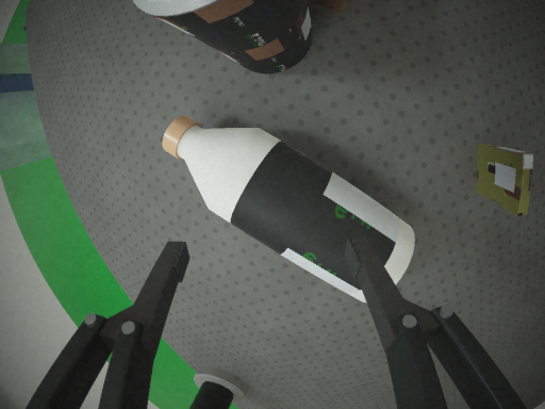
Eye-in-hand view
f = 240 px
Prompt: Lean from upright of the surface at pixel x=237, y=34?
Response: 0 deg

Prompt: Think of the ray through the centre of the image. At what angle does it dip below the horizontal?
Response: 68 deg

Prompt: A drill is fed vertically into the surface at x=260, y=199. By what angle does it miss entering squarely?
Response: 8 deg

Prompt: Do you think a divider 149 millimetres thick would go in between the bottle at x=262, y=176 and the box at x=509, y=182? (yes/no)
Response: no

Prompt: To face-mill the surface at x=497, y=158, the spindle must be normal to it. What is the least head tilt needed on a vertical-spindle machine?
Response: 90 deg

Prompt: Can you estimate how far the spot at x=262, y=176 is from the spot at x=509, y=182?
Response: 167 millimetres

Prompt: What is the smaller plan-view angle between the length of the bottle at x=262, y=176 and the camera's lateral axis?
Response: 29 deg

